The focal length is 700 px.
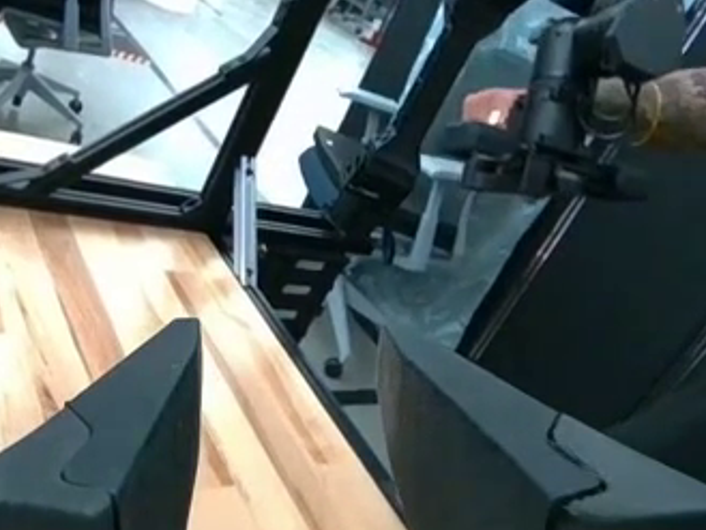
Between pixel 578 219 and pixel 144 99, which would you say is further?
pixel 144 99

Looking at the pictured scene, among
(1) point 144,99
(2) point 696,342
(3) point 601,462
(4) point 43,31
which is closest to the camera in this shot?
(3) point 601,462

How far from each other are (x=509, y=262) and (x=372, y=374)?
63.1 centimetres

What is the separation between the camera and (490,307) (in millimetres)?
2652

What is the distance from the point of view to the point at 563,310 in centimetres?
251.7

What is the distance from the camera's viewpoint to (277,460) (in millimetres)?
572

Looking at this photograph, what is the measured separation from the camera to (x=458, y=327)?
269.2 centimetres

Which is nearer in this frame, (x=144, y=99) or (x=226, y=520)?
(x=226, y=520)

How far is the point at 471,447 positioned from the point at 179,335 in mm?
42

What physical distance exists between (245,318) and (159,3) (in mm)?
4532

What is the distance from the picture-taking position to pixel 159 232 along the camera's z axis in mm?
795

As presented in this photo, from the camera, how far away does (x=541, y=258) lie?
253.6 cm

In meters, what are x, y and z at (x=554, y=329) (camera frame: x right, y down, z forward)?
(0.676, 0.218, 2.535)

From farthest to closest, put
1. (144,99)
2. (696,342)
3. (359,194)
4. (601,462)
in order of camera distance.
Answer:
(144,99) > (696,342) > (359,194) > (601,462)

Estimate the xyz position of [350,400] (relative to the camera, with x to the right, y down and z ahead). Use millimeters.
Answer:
(-18, 454, 2393)

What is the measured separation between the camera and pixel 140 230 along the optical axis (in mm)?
772

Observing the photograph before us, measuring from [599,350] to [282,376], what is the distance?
199.0 centimetres

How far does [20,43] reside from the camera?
2669 millimetres

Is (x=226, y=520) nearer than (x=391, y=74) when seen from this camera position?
Yes

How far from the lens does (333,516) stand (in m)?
0.554

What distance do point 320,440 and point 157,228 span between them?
0.331m

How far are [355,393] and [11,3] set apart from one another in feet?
6.254

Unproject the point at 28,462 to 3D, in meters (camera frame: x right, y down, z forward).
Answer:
(-0.029, 0.018, 0.059)
